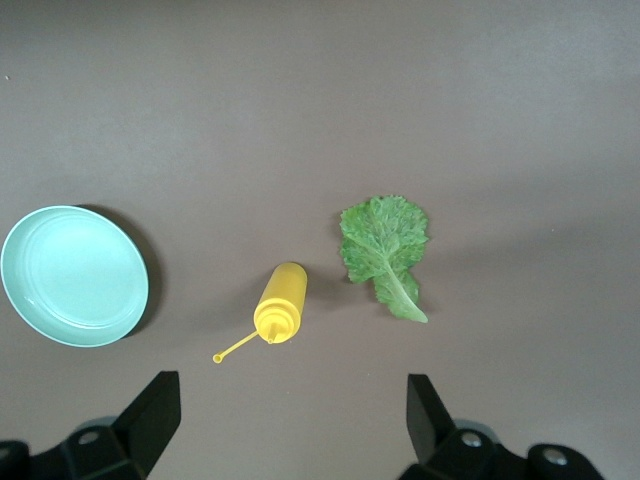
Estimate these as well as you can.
<question>Sideways and up-down adjustment to point the claw at the leaf?
[1] right by 9 centimetres, then up by 4 centimetres
[2] right by 9 centimetres, then down by 4 centimetres
[3] left by 9 centimetres, then up by 4 centimetres
[4] left by 9 centimetres, then down by 4 centimetres</question>
<answer>[1]</answer>
<question>Is the leaf still farther away than 16 centimetres along the line the tool tip is pointing?
[1] No
[2] Yes</question>
<answer>[2]</answer>
